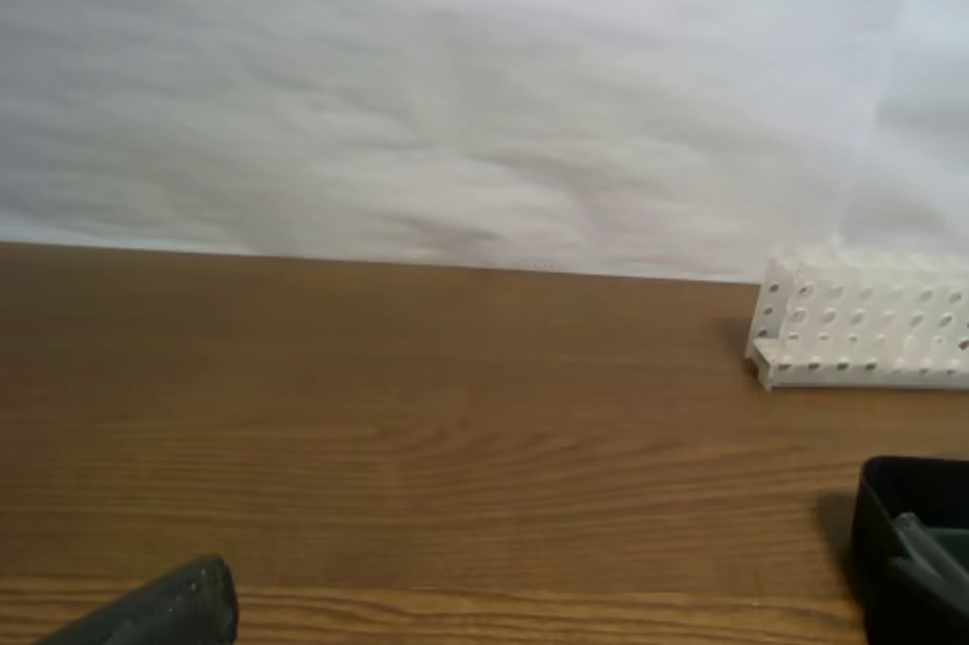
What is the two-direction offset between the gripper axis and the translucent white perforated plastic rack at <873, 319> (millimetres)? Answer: It's 219 millimetres right and 102 millimetres down in the gripper's frame.
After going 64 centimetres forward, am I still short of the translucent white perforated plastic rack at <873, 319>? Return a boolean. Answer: False
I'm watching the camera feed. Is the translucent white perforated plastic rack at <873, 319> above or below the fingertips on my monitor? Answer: In the image, the translucent white perforated plastic rack at <873, 319> is above the fingertips.
